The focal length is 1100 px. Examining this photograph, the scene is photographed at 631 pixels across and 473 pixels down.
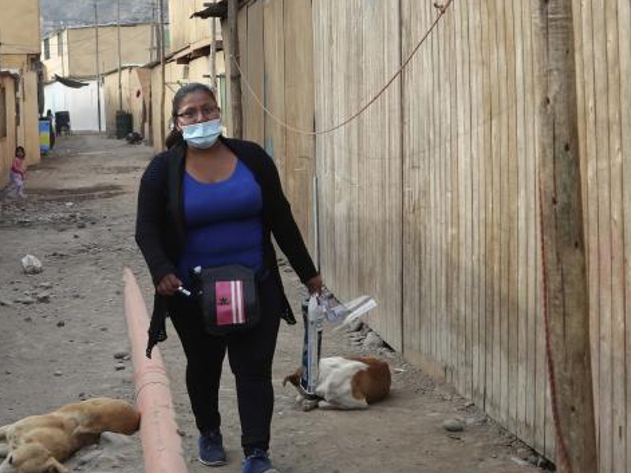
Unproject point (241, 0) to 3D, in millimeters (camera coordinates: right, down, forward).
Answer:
(-1065, -3410, 15879)

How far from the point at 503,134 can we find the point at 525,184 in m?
0.36

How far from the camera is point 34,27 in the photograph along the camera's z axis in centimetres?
3327

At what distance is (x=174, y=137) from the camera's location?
5.66m

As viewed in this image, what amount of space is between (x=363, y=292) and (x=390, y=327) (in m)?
1.01

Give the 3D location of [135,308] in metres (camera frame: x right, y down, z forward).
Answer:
(-1.48, 0.60, 9.01)

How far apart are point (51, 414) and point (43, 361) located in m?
2.38

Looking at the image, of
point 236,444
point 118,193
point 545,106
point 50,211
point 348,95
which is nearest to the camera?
point 545,106

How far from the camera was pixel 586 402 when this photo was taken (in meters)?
3.87

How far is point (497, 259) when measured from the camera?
5720 mm

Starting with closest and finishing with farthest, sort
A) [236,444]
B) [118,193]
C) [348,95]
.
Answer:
[236,444] < [348,95] < [118,193]

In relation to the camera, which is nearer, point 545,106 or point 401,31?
point 545,106

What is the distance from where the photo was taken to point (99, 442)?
19.0 ft

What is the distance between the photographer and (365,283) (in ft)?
28.8

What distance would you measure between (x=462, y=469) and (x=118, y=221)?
1265 cm

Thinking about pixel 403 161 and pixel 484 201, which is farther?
pixel 403 161

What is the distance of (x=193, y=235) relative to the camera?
4.97 meters

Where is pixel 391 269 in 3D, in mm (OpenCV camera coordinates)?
(529, 234, 7860)

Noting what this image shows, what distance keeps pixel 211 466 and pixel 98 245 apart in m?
9.34

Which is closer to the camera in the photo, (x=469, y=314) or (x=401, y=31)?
(x=469, y=314)

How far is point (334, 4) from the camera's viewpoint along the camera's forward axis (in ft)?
31.4

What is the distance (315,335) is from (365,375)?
82 centimetres

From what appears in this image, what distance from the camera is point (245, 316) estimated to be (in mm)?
4838
